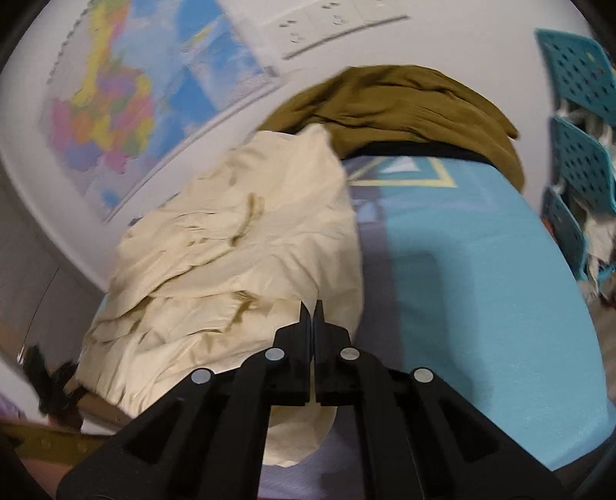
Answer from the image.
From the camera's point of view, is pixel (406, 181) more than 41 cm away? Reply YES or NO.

NO

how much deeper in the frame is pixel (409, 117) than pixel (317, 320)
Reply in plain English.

Approximately 13.3 cm.

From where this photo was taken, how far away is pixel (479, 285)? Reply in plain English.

Pixel (479, 285) sits about 14.8 cm away.

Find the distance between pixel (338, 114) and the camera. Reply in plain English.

It's 29.1 cm away.

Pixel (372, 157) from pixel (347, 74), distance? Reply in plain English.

Estimated: 14.0 cm.

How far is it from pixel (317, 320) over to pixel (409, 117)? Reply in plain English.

Around 26.4 cm, point to point.

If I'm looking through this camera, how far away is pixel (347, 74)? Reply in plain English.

It's about 27.4 cm away.

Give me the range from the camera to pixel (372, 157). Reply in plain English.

It's 29.4 cm away.

